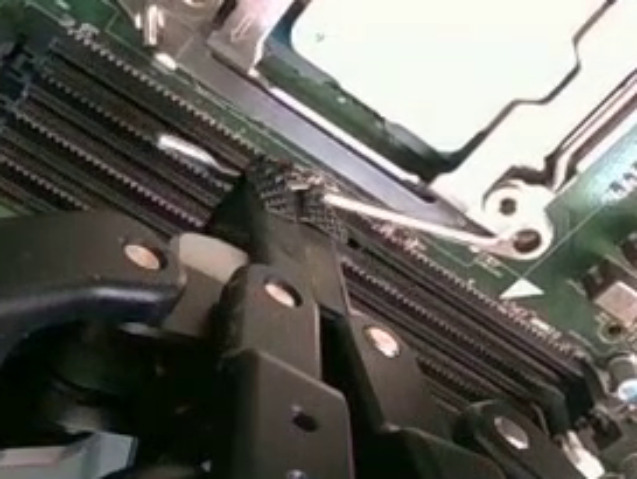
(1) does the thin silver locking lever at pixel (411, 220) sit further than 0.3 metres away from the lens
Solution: No.
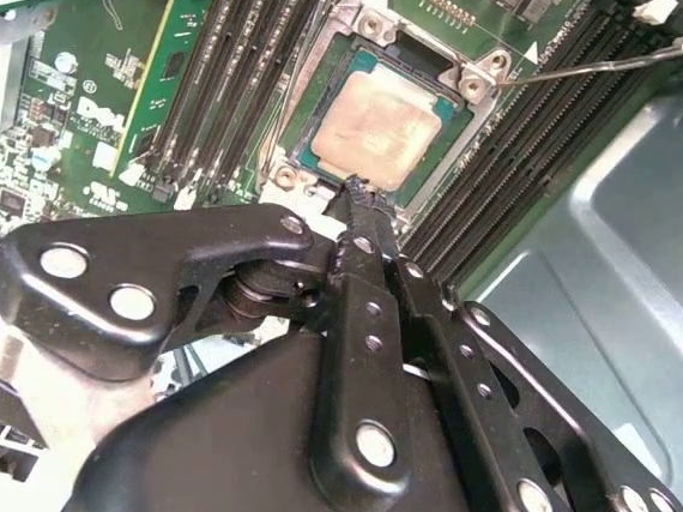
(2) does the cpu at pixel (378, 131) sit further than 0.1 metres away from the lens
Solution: Yes.
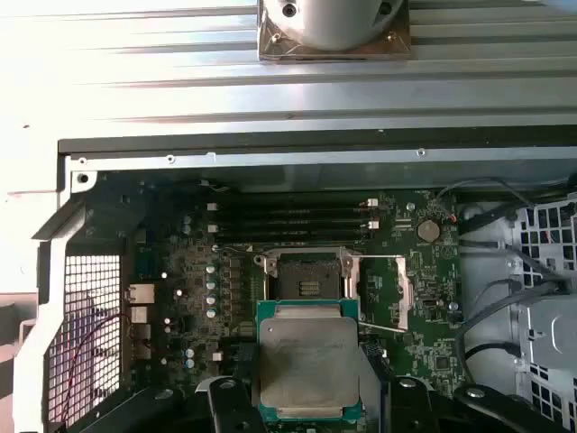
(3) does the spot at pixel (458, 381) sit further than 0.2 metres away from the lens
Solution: Yes.
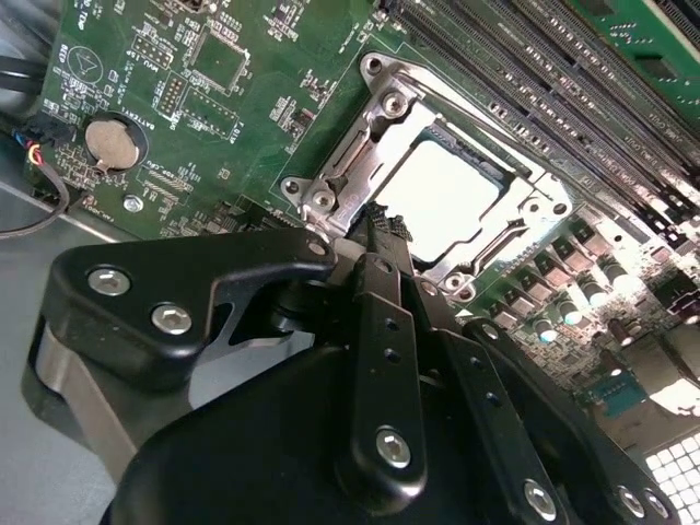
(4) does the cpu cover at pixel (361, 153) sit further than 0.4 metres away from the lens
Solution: No.
